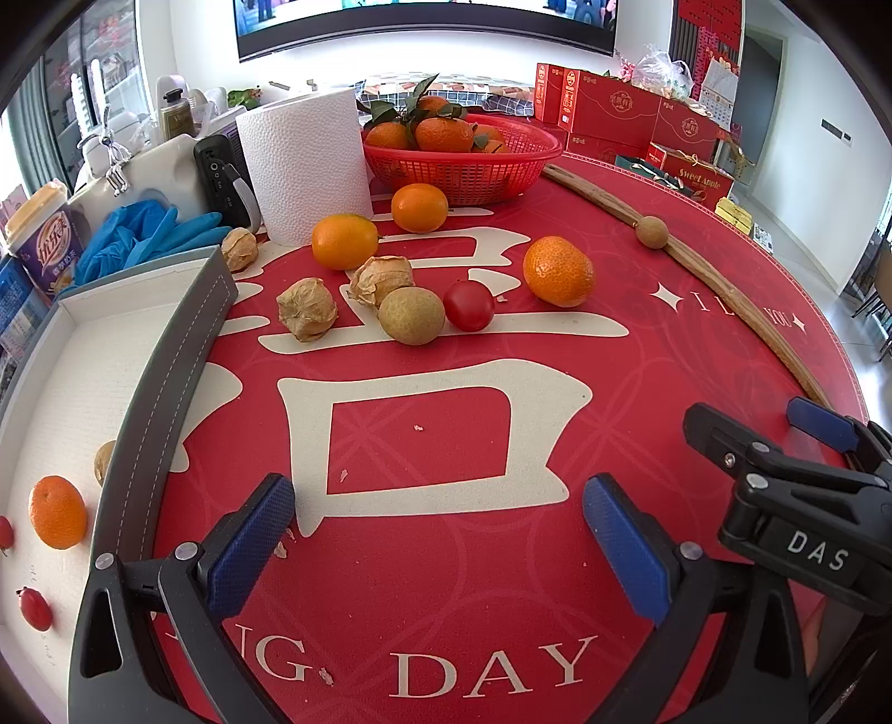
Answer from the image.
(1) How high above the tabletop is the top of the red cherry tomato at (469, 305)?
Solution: 2.0 centimeters.
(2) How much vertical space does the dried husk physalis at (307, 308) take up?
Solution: 2.5 centimeters.
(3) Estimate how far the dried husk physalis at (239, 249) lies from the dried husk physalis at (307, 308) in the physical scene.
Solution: 9.4 centimeters.
